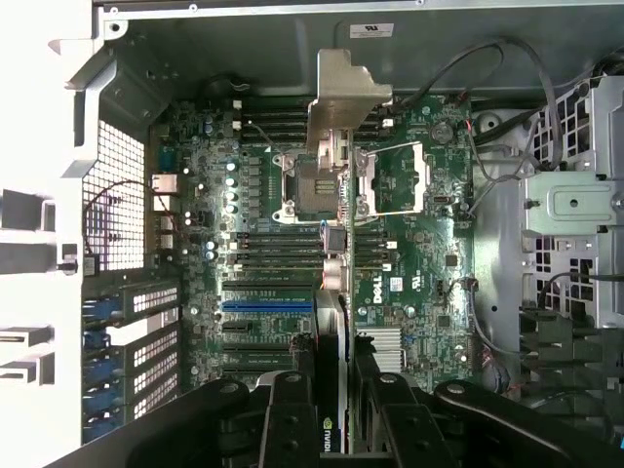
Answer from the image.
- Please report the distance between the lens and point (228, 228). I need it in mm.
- 380 millimeters
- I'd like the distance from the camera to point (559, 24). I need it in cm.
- 25.4 centimeters
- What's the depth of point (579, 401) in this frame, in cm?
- 28.4 centimeters
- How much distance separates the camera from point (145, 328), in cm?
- 30.5 centimeters
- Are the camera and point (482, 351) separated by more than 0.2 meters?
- yes
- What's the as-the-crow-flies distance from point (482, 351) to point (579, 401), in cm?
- 9.0 centimeters
